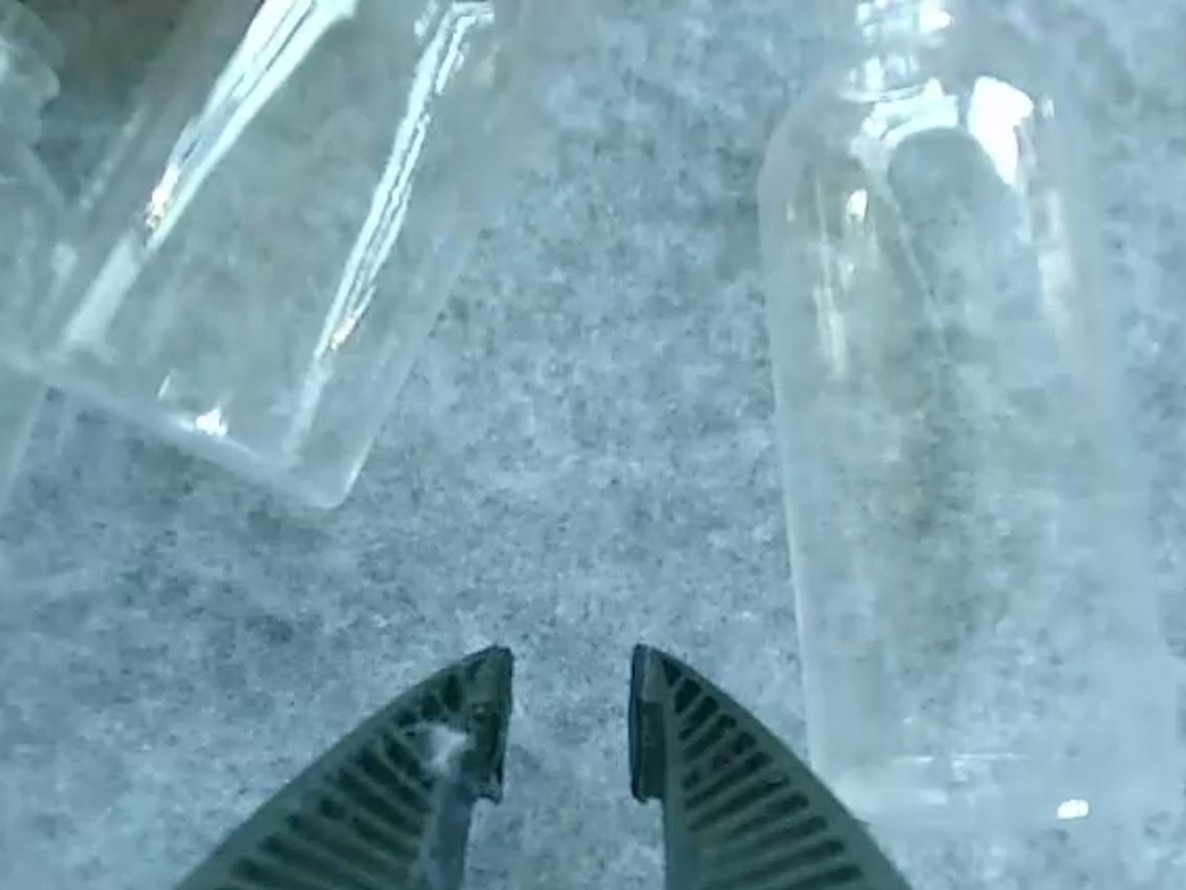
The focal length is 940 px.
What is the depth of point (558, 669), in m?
0.134
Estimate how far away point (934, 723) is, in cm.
13.7
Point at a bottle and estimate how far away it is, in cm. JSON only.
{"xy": [988, 684], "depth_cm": 13.8}
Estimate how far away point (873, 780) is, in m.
0.135
